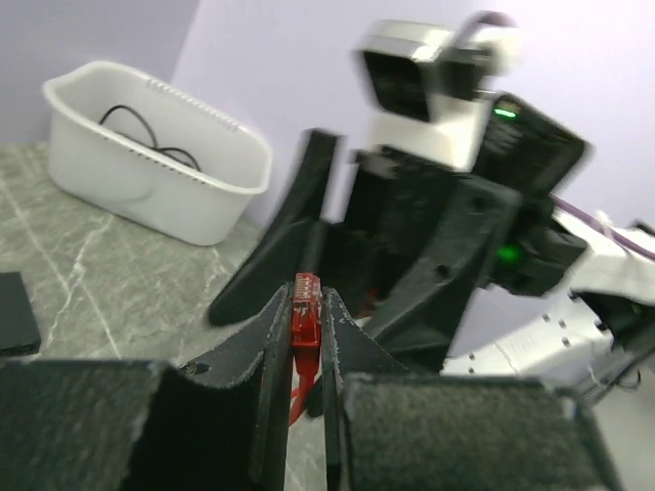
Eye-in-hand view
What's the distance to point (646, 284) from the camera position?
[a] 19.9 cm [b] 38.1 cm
[b] 38.1 cm
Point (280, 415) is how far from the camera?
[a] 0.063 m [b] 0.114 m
[a] 0.063 m
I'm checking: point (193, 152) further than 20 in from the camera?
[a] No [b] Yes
[b] Yes
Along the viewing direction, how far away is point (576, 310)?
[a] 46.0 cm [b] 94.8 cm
[a] 46.0 cm
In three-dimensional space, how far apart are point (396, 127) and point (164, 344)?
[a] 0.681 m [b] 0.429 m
[b] 0.429 m
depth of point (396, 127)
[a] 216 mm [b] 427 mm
[a] 216 mm
